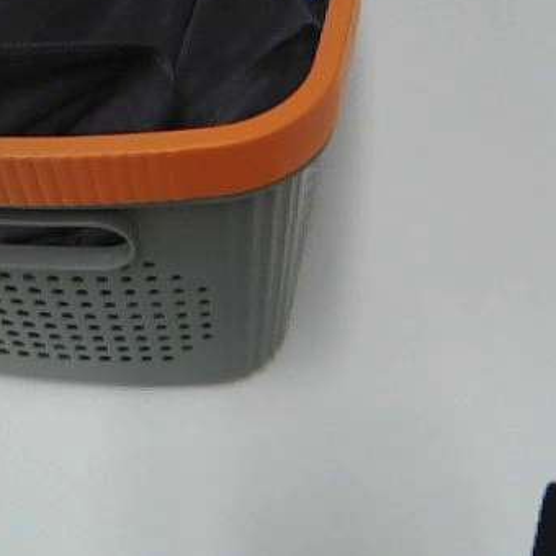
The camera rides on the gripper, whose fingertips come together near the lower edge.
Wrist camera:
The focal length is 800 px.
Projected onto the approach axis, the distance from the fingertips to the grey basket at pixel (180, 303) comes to 23.1 cm.
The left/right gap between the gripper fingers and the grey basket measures 1.2 cm left.
